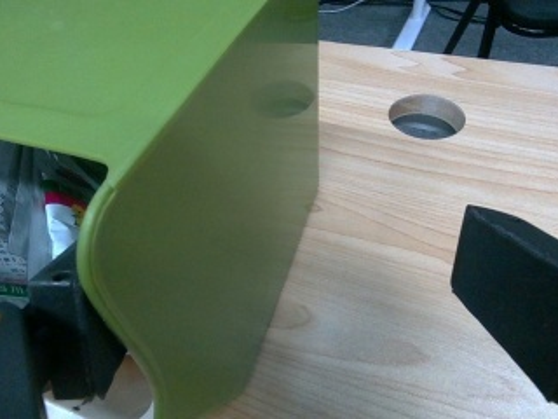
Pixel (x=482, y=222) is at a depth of 8.7 centimeters.
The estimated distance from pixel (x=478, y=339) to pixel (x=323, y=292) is 6.9 centimeters.
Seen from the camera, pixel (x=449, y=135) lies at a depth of 26.9 centimeters.
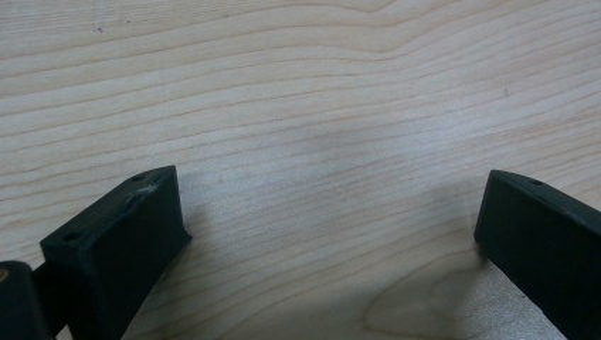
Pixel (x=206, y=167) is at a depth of 10.7 centimeters.
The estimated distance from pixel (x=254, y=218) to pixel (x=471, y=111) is 9.1 centimeters.
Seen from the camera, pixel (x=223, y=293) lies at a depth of 9.1 centimeters.
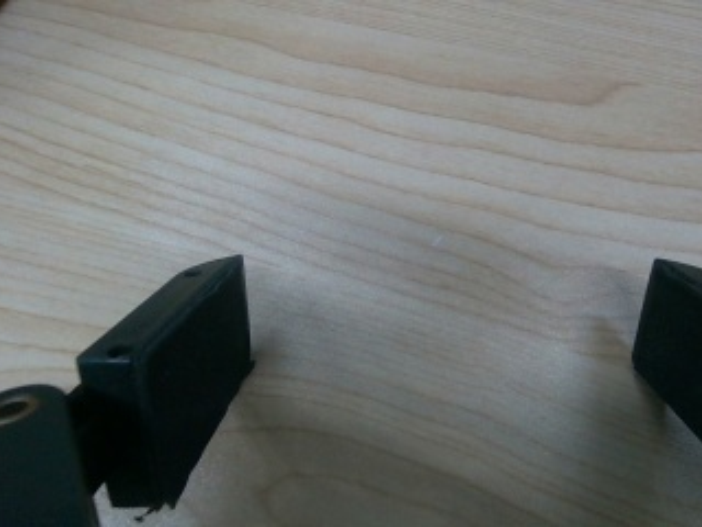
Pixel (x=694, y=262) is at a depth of 10.5 centimeters.
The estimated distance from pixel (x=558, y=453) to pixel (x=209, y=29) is 15.6 centimeters.
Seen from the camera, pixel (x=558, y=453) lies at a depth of 9.0 centimeters.
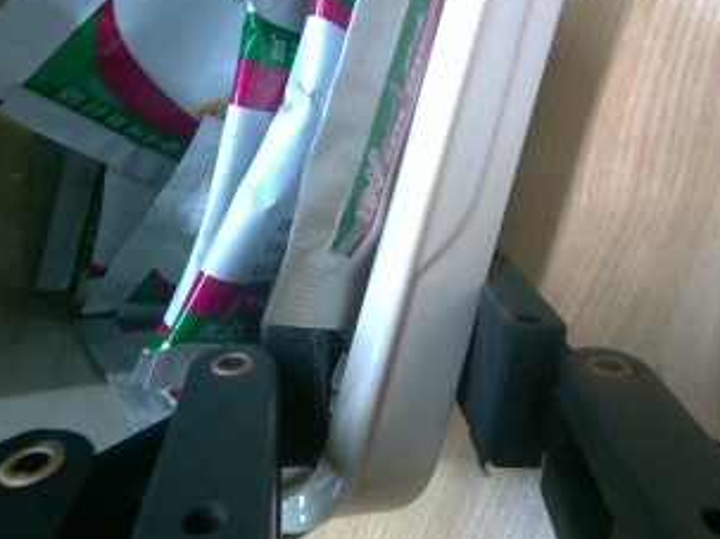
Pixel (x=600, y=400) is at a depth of 6.5 centimeters.
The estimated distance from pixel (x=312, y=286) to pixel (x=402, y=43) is 4.1 centimeters.
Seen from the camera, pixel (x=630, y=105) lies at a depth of 11.5 centimeters.
